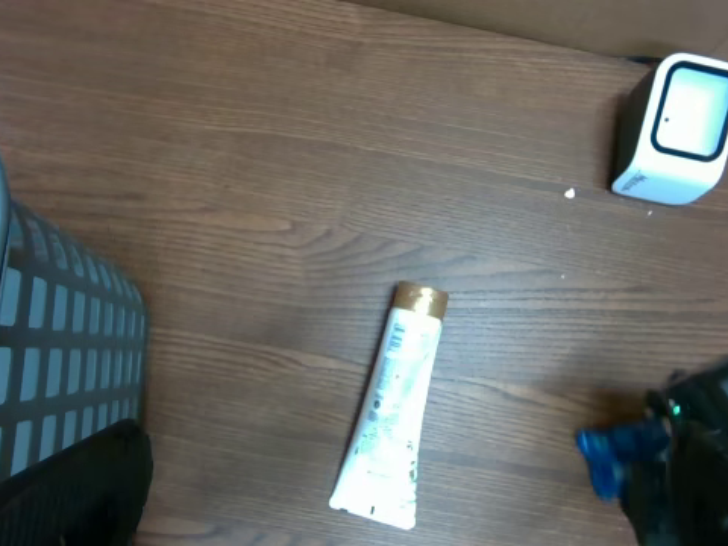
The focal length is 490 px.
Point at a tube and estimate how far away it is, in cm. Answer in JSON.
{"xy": [373, 495], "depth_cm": 43.3}
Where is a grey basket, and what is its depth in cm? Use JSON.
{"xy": [29, 310], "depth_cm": 24.1}
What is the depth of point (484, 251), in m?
0.499
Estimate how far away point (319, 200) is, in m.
0.494
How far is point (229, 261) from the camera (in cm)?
47.7
